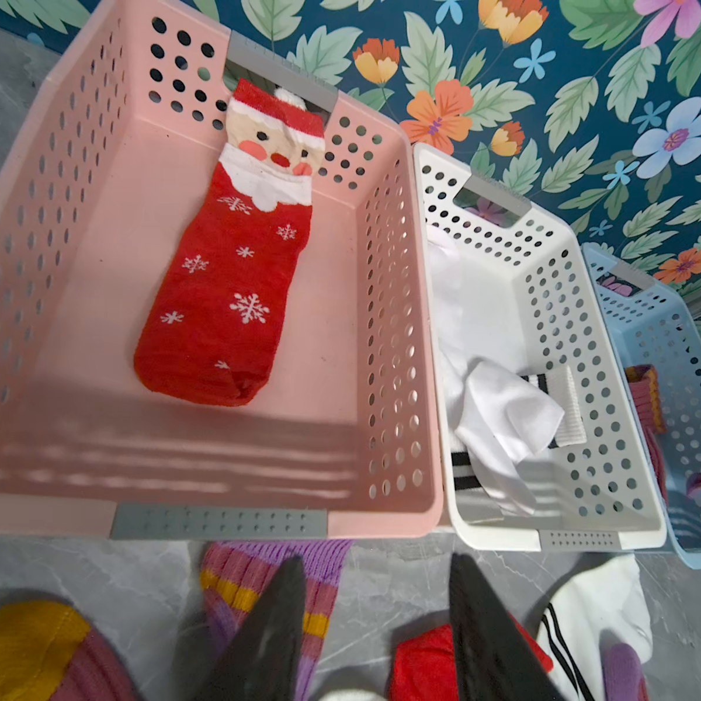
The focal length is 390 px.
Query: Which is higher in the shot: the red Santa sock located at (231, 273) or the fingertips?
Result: the red Santa sock located at (231, 273)
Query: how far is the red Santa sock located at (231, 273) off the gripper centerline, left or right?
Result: left 0.106 m
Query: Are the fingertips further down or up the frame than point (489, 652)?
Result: up
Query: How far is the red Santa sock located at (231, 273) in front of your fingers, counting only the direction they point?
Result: 0.203 m
